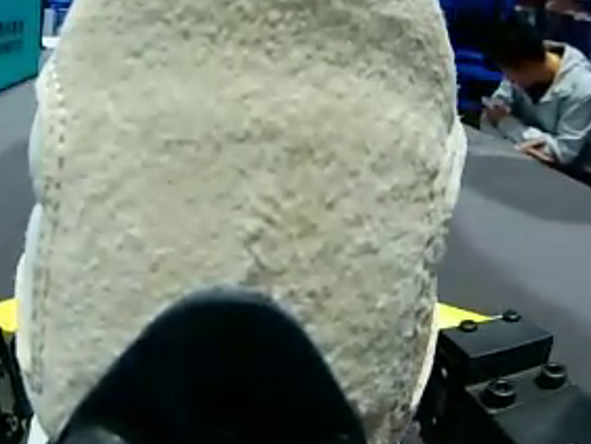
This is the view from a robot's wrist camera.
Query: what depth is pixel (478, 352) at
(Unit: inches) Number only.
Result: 2.8
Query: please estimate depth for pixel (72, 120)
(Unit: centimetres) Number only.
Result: 5.0
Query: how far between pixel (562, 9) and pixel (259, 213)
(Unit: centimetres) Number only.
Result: 483.2
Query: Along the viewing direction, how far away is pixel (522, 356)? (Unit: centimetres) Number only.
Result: 7.3
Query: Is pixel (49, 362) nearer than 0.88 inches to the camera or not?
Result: No.
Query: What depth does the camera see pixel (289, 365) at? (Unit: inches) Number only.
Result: 2.1
